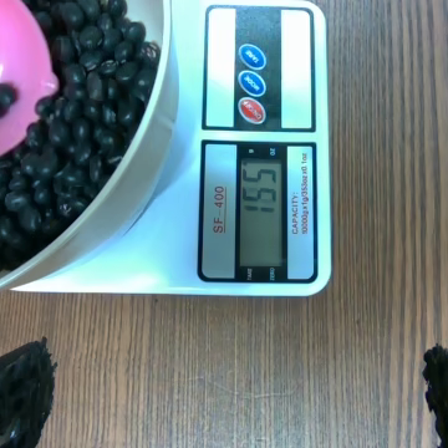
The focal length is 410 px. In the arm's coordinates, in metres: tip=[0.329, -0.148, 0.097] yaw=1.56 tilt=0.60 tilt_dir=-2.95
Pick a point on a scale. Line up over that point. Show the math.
Scale: at (228, 237)
Spot straight below the gripper: (276, 322)
Gap right in the image ~ -0.021 m
Gap up in the image ~ 0.041 m
Image right, in the arm's axes = (cos(yaw), sin(yaw)) = (cos(1.56), sin(1.56)) = (0.011, 1.000)
Image up, in the arm's axes = (-sin(yaw), cos(yaw)) = (-1.000, 0.011)
Move = gap right * image right + gap up * image up = -0.021 * (0.011, 1.000) + 0.041 * (-1.000, 0.011) = (-0.041, -0.021) m
Target = tip + move = (0.329, -0.148) + (-0.041, -0.021) = (0.288, -0.169) m
Distance to move = sqrt((-0.041)**2 + (-0.021)**2) = 0.046 m
Already lined up (within 0.02 m)? 0.046 >= 0.02, so no
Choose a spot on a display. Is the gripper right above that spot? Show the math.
Display: at (261, 172)
Spot straight below the gripper: (276, 322)
Gap right in the image ~ -0.007 m
Gap up in the image ~ 0.072 m
Image right, in the arm's axes = (cos(yaw), sin(yaw)) = (cos(1.56), sin(1.56)) = (0.011, 1.000)
Image up, in the arm's axes = (-sin(yaw), cos(yaw)) = (-1.000, 0.011)
Move = gap right * image right + gap up * image up = -0.007 * (0.011, 1.000) + 0.072 * (-1.000, 0.011) = (-0.072, -0.006) m
Target = tip + move = (0.329, -0.148) + (-0.072, -0.006) = (0.257, -0.154) m
Distance to move = sqrt((-0.072)**2 + (-0.006)**2) = 0.072 m
Lined up (within 0.02 m)? 0.072 >= 0.02, so no
